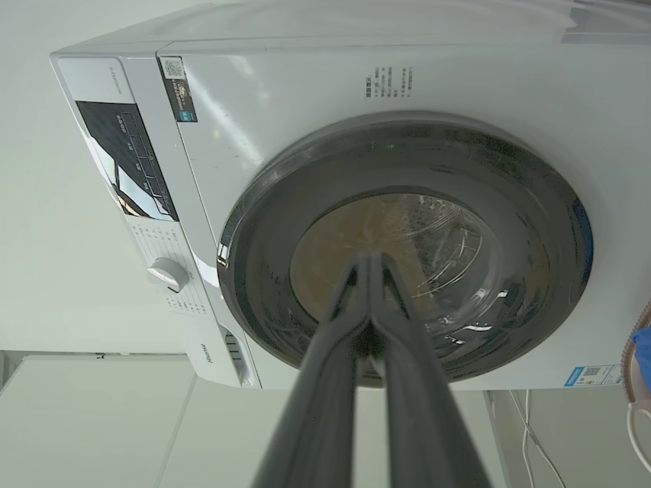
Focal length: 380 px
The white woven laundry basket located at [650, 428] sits 45.5cm from the camera.
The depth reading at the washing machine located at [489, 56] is 34.3cm.
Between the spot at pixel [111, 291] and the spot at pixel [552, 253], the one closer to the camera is the spot at pixel [552, 253].
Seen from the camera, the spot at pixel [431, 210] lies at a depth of 49.6cm.
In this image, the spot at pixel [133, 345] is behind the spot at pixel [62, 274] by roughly 22.6cm.
